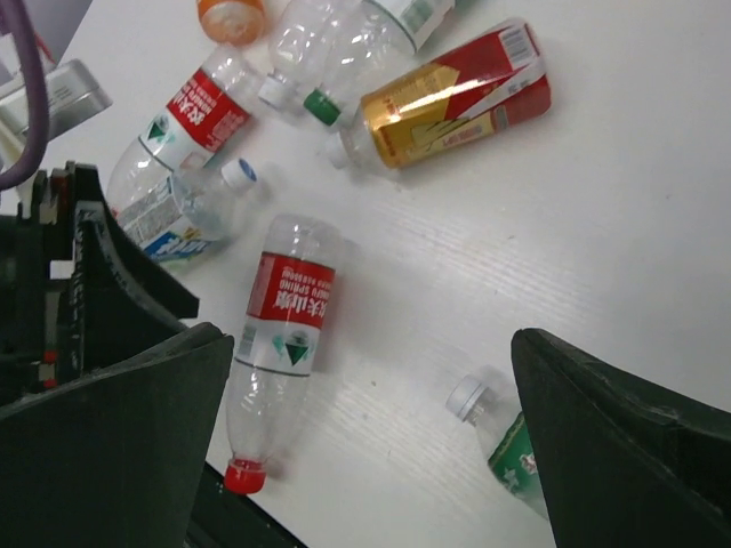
Teleop check — nudging the hand 50 cm forward, would it still be short of the green cap at x=319, y=105? Reply YES or NO.
Answer: NO
my fingertips and the white cap at x=471, y=388: how far apart, in centimeters? Just the number.
Answer: 21.2
Relative to the gripper, how far over to the left or right is the orange bottle, in centimeters?
Answer: 14.9 left
Along the gripper's axis, how far is the orange bottle ahead of the jaws, in centimeters? Just the number.
Answer: 41.6
Quick one: lateral offset from the jaws to the green cap at x=319, y=105, in centimeters?
Answer: 5.0 left
